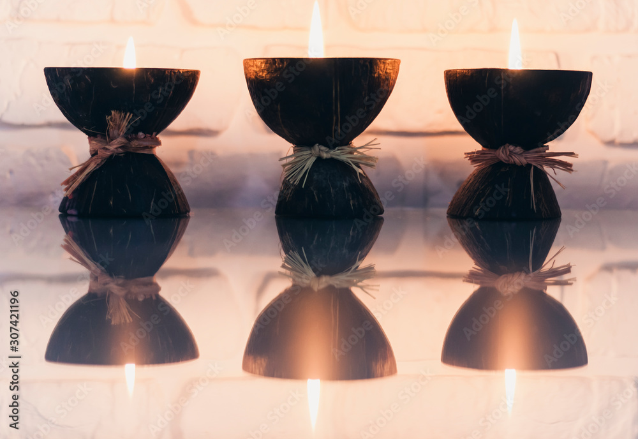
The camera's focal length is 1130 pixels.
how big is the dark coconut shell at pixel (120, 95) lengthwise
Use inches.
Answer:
about 4.2 inches
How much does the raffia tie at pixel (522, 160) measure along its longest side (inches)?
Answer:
about 3.4 inches
